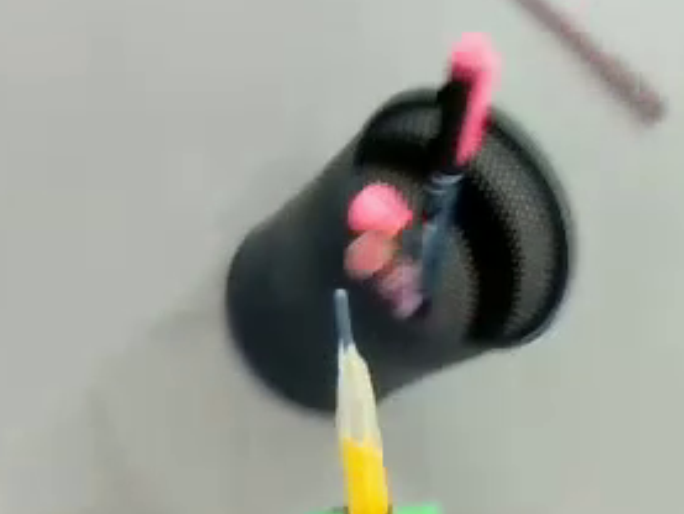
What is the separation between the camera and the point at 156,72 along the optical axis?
34.7 cm

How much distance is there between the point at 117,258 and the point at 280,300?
0.219 ft

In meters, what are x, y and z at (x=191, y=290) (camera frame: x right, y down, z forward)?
(-0.055, 0.012, 0.325)

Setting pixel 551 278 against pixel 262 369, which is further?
pixel 262 369

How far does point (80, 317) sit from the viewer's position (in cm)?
30.4

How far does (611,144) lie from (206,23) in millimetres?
220

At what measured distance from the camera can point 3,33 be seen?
0.32 meters

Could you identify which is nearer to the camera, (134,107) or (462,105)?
(462,105)

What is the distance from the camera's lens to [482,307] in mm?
284

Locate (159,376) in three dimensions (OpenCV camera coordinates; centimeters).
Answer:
(-6.5, 4.2, 31.0)

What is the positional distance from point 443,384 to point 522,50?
0.613 ft

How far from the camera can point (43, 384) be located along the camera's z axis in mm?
290

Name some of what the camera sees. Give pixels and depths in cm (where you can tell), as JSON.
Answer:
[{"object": "black mesh holder", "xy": [406, 263]}, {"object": "pencil", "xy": [364, 443], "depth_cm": 14.3}]

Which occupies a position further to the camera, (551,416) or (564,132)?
(564,132)

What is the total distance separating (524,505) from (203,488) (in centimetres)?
13.9

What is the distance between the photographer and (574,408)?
387mm

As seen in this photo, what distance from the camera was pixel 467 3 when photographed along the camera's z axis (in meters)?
0.44

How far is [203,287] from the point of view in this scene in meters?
0.33
